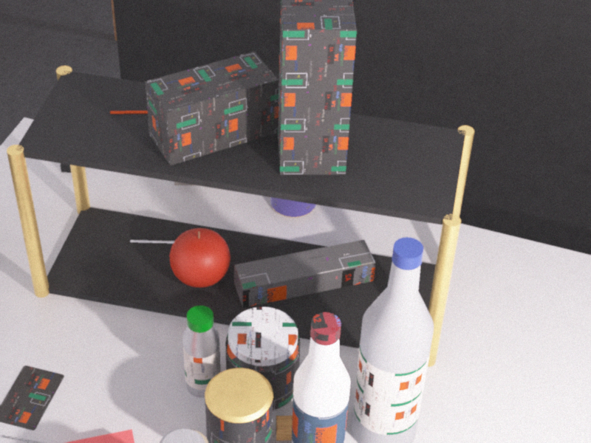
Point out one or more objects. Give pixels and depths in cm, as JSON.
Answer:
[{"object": "card", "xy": [29, 397], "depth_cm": 133.5}]

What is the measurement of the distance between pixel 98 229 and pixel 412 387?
0.539 meters

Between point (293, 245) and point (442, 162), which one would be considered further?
point (293, 245)

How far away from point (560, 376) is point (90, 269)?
62.0 cm

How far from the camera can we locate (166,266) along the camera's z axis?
148.6cm

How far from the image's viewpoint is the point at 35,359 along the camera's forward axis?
54.27 inches

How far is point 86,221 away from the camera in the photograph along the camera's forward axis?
5.066ft

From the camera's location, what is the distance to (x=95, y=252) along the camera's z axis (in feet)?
4.925

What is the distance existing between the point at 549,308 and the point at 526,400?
16.1cm

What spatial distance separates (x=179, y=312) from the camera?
1430mm

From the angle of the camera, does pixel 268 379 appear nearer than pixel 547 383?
Yes

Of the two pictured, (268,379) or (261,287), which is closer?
(268,379)

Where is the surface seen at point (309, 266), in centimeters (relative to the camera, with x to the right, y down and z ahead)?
(1.9, 5.9, 144.2)

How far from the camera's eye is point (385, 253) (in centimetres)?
152.8

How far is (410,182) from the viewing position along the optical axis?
1.270 metres

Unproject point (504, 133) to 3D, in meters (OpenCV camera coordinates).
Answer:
(0.350, -0.148, 1.875)

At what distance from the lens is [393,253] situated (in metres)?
1.111

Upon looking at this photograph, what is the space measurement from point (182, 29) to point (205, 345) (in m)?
0.829
